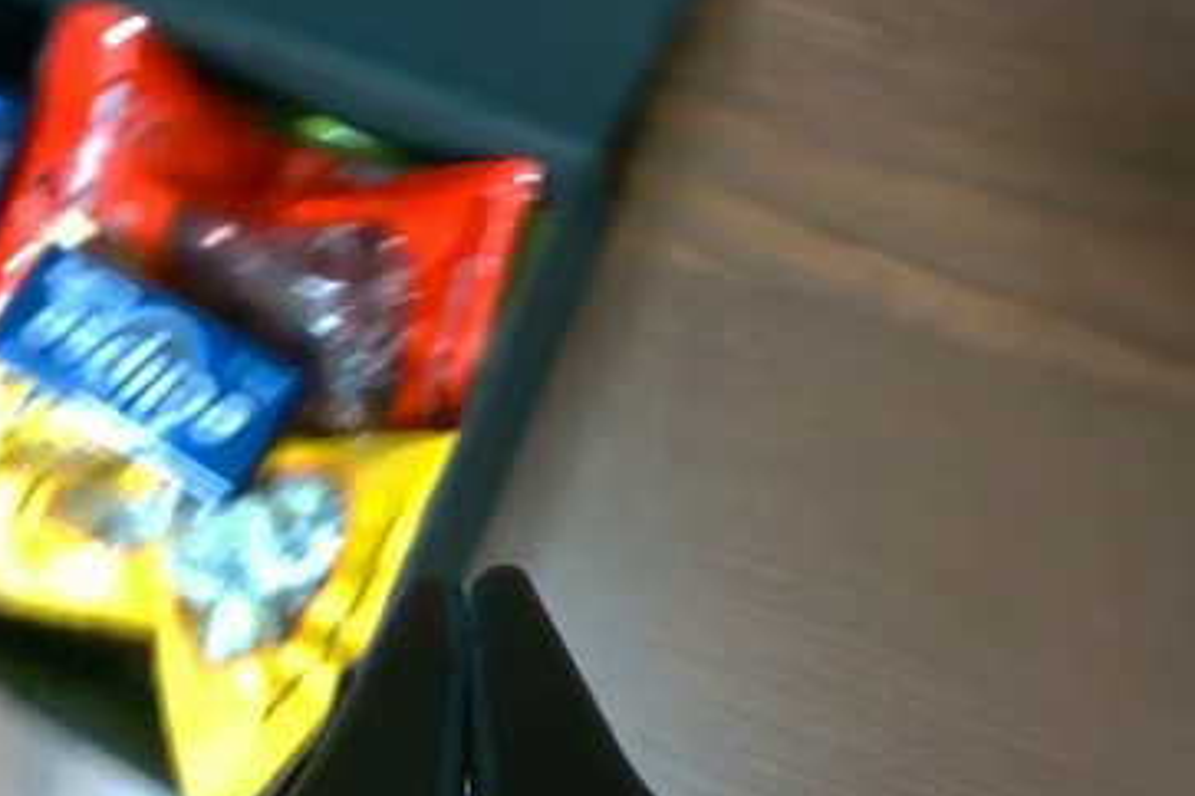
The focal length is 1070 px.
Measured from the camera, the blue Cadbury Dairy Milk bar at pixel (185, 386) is 272 mm away.
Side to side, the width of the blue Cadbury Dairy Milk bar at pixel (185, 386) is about 39 mm.
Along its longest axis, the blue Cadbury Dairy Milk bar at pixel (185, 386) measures 78 mm.
